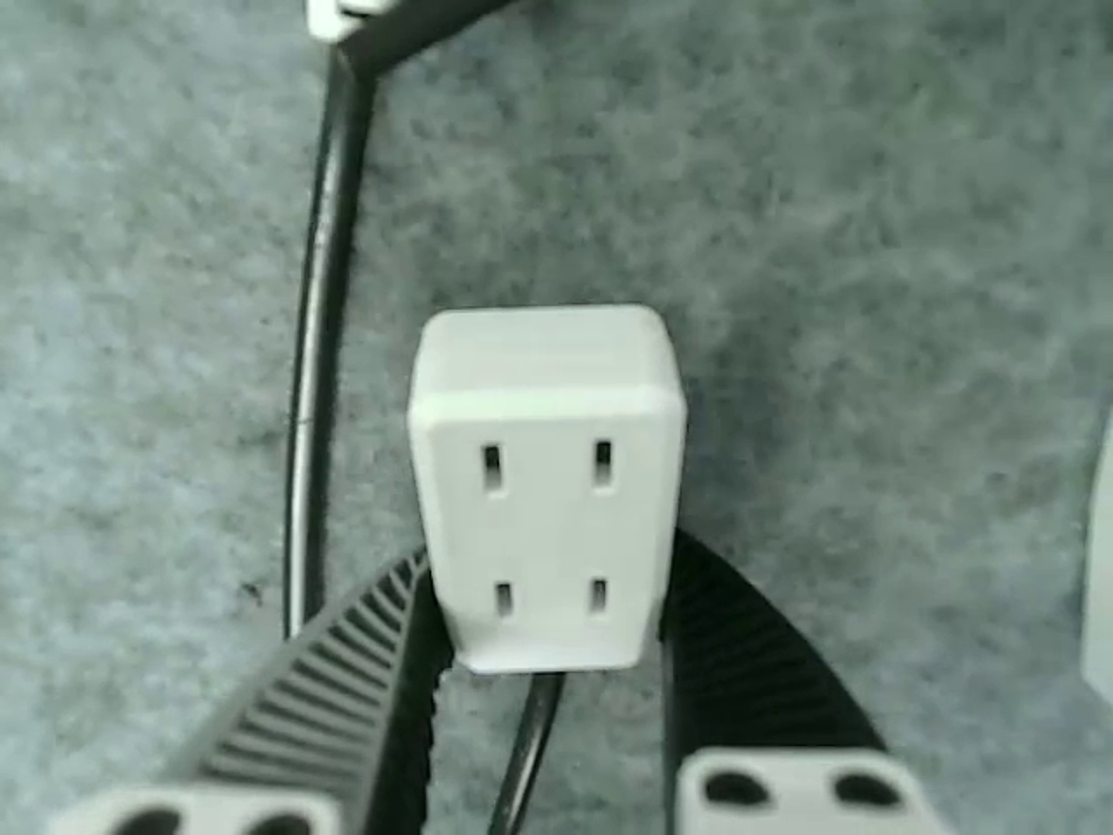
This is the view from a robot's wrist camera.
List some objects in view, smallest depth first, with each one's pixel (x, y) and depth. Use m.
white plastic object: [719, 792], 0.074 m
black cable: [345, 126], 0.084 m
white plastic object: [546, 444], 0.085 m
white plastic object: [1098, 618], 0.106 m
black cable: [545, 694], 0.125 m

